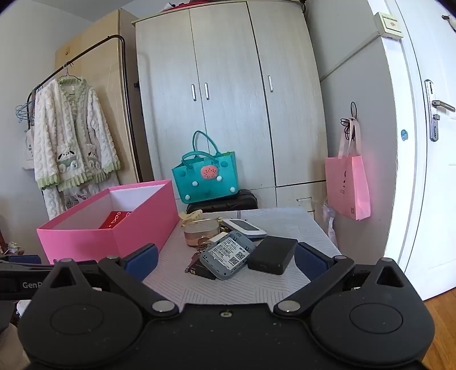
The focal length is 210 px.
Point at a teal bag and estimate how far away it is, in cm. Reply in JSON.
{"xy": [207, 176], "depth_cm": 102.4}
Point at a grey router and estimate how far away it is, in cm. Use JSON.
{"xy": [227, 255], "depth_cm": 33.7}
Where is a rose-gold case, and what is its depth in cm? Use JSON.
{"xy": [201, 229], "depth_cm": 41.5}
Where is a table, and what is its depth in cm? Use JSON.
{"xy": [228, 285], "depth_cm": 29.2}
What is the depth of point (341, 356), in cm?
3.4
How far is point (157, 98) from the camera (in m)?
1.095
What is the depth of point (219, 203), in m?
1.071
